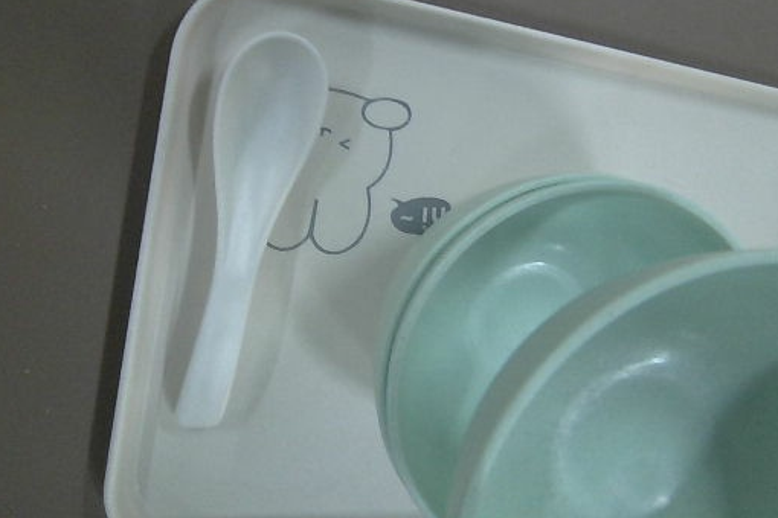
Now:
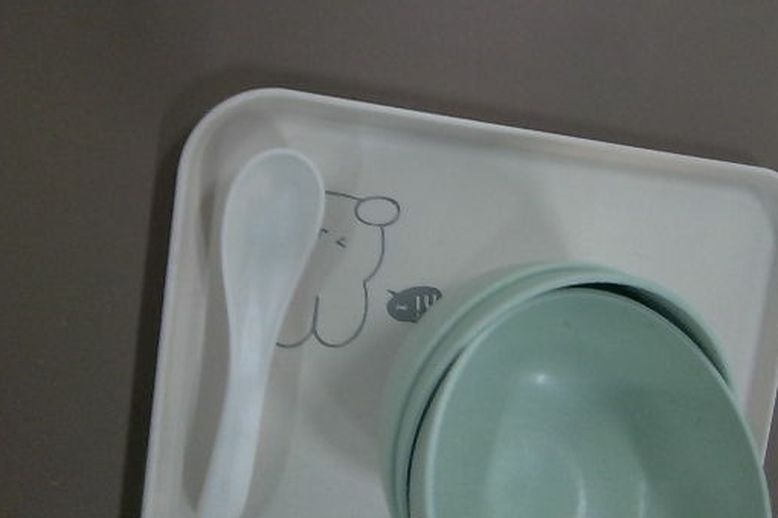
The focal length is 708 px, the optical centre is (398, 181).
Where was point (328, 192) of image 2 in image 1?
[333, 88]
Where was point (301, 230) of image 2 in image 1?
[300, 124]
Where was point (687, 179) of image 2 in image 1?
[728, 105]
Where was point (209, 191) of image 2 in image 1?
[203, 75]
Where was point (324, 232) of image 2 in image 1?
[326, 131]
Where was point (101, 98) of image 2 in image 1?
out of view
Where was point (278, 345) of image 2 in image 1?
[270, 245]
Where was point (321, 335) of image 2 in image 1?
[317, 241]
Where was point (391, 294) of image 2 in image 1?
[396, 203]
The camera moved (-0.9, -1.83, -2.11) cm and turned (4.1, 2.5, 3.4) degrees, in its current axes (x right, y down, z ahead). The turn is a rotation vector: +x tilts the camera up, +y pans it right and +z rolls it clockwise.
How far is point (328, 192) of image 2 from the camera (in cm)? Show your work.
Match in image 1: (333, 88)
Lens distortion: small
With the camera's turn undone = (333, 88) rotated by (-4.1, -2.5, -3.4) degrees = (298, 144)
Parallax in y = 144 − 192 = -48 px
Pixels from centre = 144 − 181 = -37 px
Depth = (focal length × move down − pixels from centre × move ahead) ÷ parallax = (708 × (-1.83) − (-37) × (-2.11)) ÷ (-48) = (-1295.64 − 78.07) ÷ (-48) = -1373.71 ÷ (-48) = 28.6 cm
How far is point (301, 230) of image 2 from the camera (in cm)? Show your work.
Match in image 1: (300, 124)
Lens distortion: small
With the camera's turn undone = (300, 124) rotated by (-4.1, -2.5, -3.4) degrees = (267, 181)
Parallax in y = 181 − 230 = -49 px
Pixels from centre = 181 − 181 = 0 px
Depth = (focal length × move down − pixels from centre × move ahead) ÷ parallax = (708 × (-1.83) − 0 × (-2.11)) ÷ (-49) = (-1295.64 − 0) ÷ (-49) = -1295.64 ÷ (-49) = 26.4 cm
